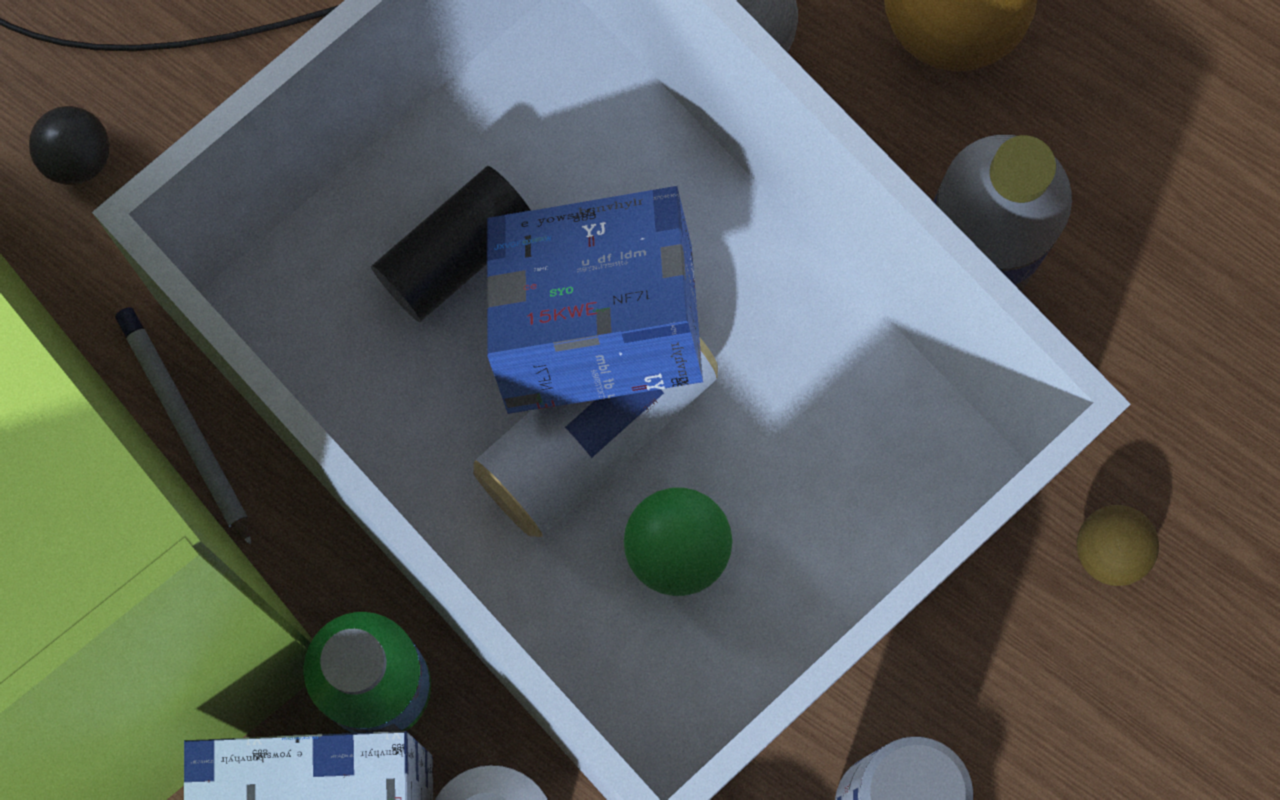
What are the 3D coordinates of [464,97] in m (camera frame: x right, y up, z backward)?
(-0.098, 0.168, -1.321)

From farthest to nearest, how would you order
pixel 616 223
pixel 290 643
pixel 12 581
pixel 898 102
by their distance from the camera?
pixel 898 102
pixel 616 223
pixel 290 643
pixel 12 581

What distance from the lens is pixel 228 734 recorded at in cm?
121.0

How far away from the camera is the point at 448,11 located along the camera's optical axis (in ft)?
4.056

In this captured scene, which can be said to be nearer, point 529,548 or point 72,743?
point 72,743

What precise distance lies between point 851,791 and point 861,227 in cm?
28.5

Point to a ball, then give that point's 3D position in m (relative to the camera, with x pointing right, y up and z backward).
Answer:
(69, 145), at (-0.305, 0.136, -1.272)

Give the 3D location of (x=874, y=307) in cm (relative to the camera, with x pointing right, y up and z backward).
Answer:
(12.8, 5.1, -129.9)

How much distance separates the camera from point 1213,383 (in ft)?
4.253

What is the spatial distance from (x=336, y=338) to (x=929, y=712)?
37.6 centimetres

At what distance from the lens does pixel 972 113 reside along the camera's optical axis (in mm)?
1327

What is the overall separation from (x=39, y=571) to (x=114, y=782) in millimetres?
274

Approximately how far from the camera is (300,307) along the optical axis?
1294 mm

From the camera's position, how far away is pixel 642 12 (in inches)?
49.39

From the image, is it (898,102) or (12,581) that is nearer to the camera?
(12,581)

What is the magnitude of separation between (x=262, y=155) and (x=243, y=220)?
0.213 ft

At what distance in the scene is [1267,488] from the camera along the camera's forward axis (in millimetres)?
1285

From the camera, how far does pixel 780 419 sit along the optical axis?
4.217 feet
